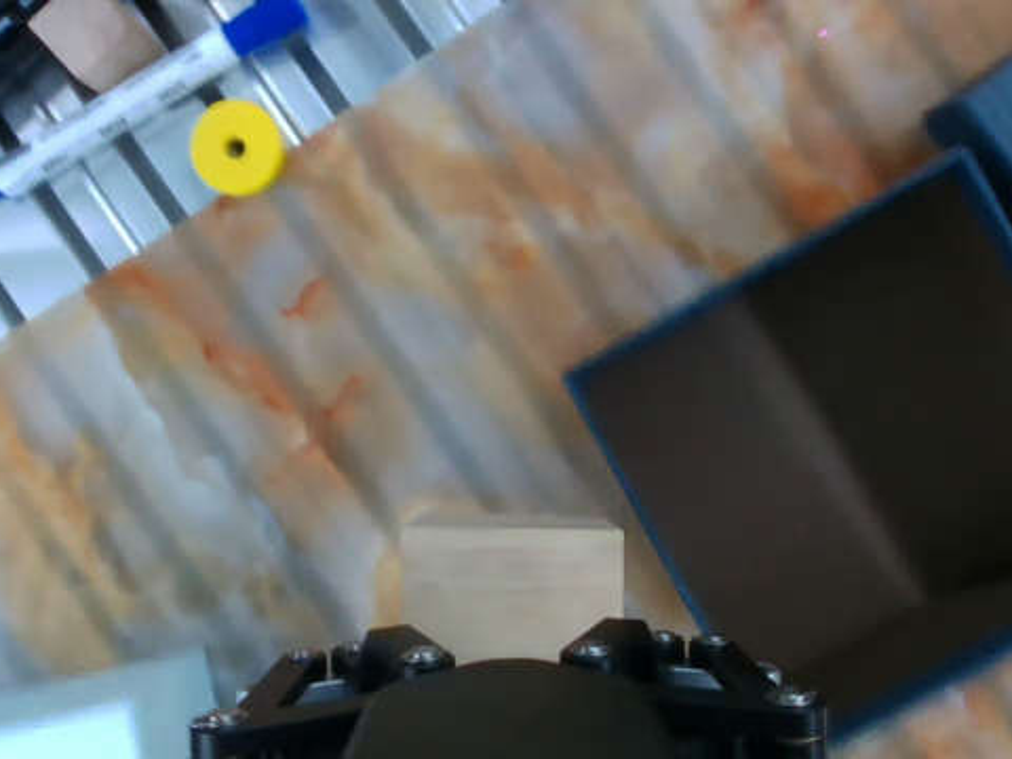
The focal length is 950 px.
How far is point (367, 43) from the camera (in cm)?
37.9
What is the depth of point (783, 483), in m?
0.37
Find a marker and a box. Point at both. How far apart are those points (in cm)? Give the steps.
Marker: at (57, 150), depth ~ 37.3 cm
Box: at (897, 502), depth ~ 36.8 cm
Gap in the image plane ~ 35.3 cm
Depth gap = 37.3 - 36.8 = 0.5 cm
Distance = sqrt(gap in the image plane**2 + depth gap**2) = sqrt(35.3**2 + 0.5**2) = 35.3 cm
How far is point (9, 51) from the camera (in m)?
0.37
